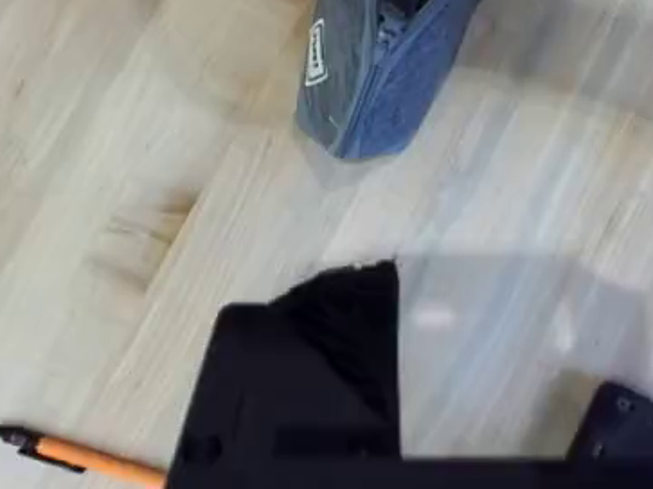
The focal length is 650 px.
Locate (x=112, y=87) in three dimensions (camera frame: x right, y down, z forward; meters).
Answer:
(-0.143, -0.107, 0.459)

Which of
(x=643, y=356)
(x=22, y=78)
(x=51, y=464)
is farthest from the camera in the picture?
(x=22, y=78)

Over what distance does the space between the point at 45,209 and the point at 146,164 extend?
72mm

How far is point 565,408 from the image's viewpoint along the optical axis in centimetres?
40.2

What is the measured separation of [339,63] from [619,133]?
0.635 feet

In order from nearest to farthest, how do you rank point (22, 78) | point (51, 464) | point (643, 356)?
point (643, 356), point (51, 464), point (22, 78)

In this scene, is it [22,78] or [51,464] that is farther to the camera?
[22,78]

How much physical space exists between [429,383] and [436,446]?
1.54 inches

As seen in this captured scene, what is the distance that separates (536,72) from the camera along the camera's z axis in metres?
0.425

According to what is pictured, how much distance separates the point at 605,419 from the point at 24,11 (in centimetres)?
47.1

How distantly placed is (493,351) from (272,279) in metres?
0.150

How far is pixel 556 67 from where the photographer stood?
0.423 metres

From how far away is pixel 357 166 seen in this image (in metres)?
0.434

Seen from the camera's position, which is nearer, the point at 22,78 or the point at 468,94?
the point at 468,94

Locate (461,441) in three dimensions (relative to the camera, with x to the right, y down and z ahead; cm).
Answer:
(8.5, 12.4, 40.9)

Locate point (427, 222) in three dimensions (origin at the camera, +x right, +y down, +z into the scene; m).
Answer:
(0.066, -0.015, 0.424)

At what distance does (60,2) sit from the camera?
0.470 m

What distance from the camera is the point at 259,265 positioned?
435mm

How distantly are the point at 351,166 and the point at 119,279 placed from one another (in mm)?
168

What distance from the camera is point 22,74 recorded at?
0.468 metres

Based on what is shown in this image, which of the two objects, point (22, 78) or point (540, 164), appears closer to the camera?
point (540, 164)

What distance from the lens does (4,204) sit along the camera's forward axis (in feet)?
1.511

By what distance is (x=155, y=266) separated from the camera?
0.444 metres
